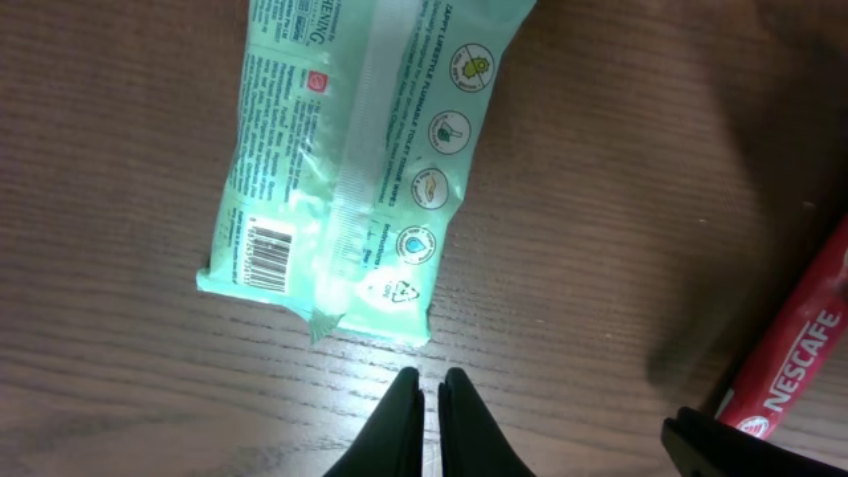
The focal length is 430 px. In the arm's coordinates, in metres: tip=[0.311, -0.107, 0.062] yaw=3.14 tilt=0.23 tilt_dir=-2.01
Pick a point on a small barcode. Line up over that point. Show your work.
Small barcode: at (266, 243)
Spot straight below the gripper: (408, 298)
Error right in the image ~ -0.045 m
Error up in the image ~ 0.021 m
Image right, in the arm's axes = (cos(yaw), sin(yaw)) = (cos(3.14), sin(3.14)) = (-1.000, 0.002)
Image up, in the arm's axes = (-sin(yaw), cos(yaw)) = (-0.002, -1.000)
Move = error right * image right + error up * image up = -0.045 * (-1.000, 0.002) + 0.021 * (-0.002, -1.000) = (0.045, -0.021) m
Goal = tip + move = (0.311, -0.107) + (0.045, -0.021) = (0.356, -0.128) m
Distance to move = sqrt(0.045**2 + (-0.021)**2) = 0.050 m
Lined up before the move (within 0.02 m)? 0.050 >= 0.02, so no
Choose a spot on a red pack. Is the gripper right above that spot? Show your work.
Red pack: at (808, 326)
Spot straight below the gripper: (408, 298)
Error right in the image ~ 0.161 m
Error up in the image ~ -0.018 m
Image right, in the arm's axes = (cos(yaw), sin(yaw)) = (cos(3.14), sin(3.14)) = (-1.000, 0.002)
Image up, in the arm's axes = (-sin(yaw), cos(yaw)) = (-0.002, -1.000)
Move = error right * image right + error up * image up = 0.161 * (-1.000, 0.002) + (-0.018) * (-0.002, -1.000) = (-0.161, 0.018) m
Goal = tip + move = (0.311, -0.107) + (-0.161, 0.018) = (0.150, -0.089) m
Distance to move = sqrt((-0.161)**2 + 0.018**2) = 0.162 m
Lined up (within 0.02 m)? 0.162 >= 0.02, so no
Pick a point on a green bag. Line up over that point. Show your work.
Green bag: at (369, 72)
Spot straight below the gripper: (408, 298)
Error right in the image ~ -0.012 m
Error up in the image ~ 0.072 m
Image right, in the arm's axes = (cos(yaw), sin(yaw)) = (cos(3.14), sin(3.14)) = (-1.000, 0.002)
Image up, in the arm's axes = (-sin(yaw), cos(yaw)) = (-0.002, -1.000)
Move = error right * image right + error up * image up = -0.012 * (-1.000, 0.002) + 0.072 * (-0.002, -1.000) = (0.012, -0.072) m
Goal = tip + move = (0.311, -0.107) + (0.012, -0.072) = (0.323, -0.179) m
Distance to move = sqrt(0.012**2 + (-0.072)**2) = 0.073 m
Lined up before the move (within 0.02 m)? 0.073 >= 0.02, so no
